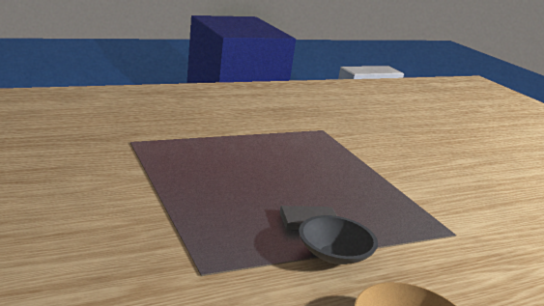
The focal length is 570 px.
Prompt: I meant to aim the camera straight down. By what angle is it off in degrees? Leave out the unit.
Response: 66

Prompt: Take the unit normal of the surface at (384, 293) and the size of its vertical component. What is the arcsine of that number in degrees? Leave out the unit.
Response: 42

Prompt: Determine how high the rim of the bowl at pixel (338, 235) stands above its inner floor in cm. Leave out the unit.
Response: 2.4

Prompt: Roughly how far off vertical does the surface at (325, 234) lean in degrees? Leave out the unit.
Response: 50

